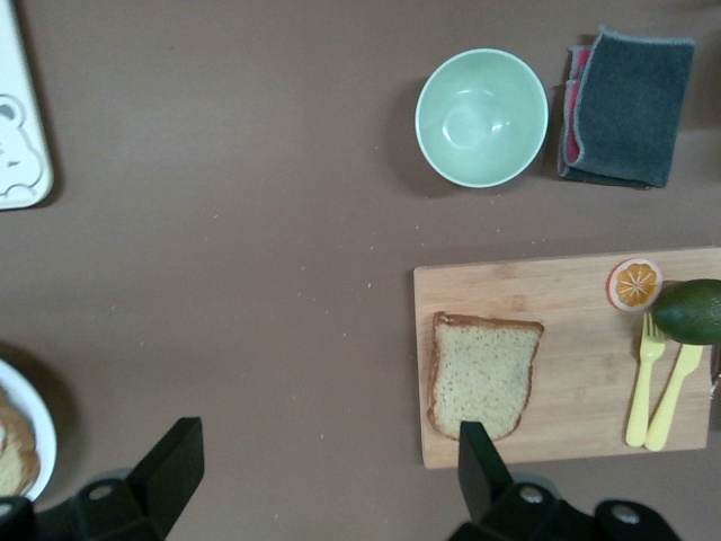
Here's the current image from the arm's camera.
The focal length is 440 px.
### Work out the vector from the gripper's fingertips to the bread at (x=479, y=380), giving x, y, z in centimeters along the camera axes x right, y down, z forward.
[13.6, 5.6, 30.5]

